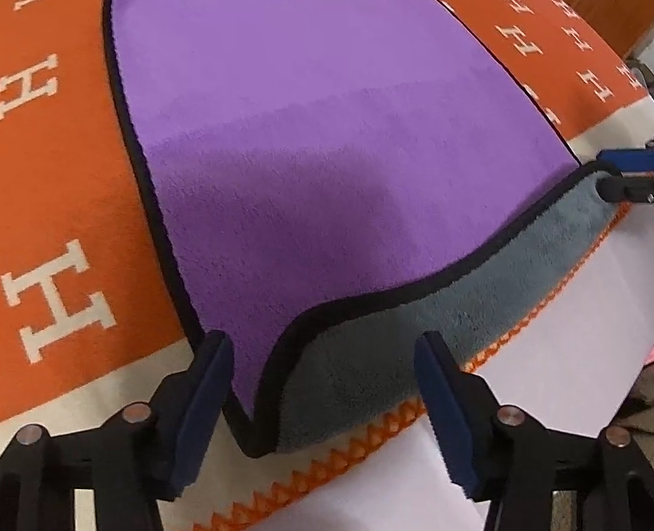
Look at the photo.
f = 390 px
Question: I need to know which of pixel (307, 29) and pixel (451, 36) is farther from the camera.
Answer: Pixel (451, 36)

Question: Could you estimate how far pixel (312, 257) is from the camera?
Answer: Approximately 6.6 in

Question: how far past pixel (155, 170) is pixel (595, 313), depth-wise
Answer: Approximately 1.6 in

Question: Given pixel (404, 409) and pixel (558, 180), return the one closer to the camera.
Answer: Pixel (404, 409)

